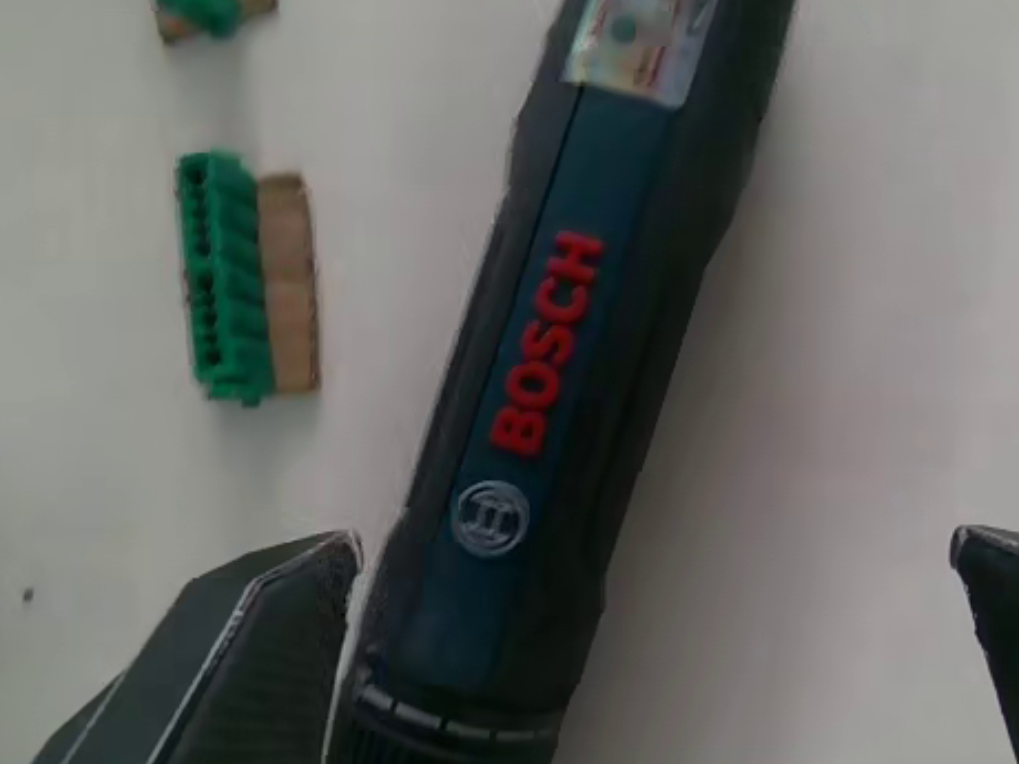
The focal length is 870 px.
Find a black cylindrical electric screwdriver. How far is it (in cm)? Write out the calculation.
Position in the image: (641, 118)
Endpoints: (437, 406), (640, 469)
Apparent span = √((640 - 437)² + (469 - 406)²) = 213 px
Actual span ≈ 3.3 cm
Distance from the camera = focal length · actual span / apparent span = 870 · 3.3 / 213 = 13.5 cm
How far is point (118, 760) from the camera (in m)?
0.060
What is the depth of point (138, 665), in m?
0.068
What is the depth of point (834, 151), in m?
0.152
